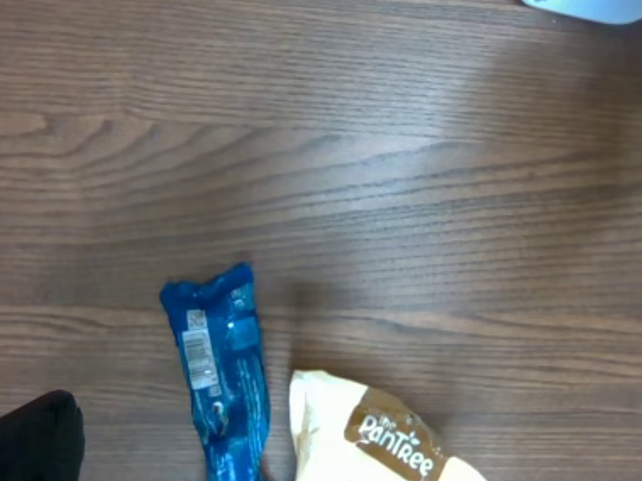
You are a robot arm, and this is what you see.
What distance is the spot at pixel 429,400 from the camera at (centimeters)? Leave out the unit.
39.1
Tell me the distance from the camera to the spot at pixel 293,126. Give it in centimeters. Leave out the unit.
37.2
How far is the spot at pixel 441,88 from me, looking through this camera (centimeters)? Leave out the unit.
37.1
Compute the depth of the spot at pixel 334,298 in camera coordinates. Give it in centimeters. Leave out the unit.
38.3
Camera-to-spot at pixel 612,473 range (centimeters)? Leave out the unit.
39.9
